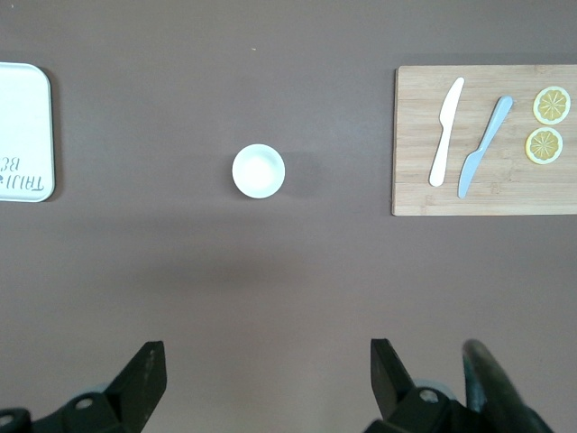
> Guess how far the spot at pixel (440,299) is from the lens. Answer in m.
about 0.608 metres
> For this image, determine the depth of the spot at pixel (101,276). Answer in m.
about 0.605 metres
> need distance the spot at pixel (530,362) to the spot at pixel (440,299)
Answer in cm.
about 20.8 centimetres
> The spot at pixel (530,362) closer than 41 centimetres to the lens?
no
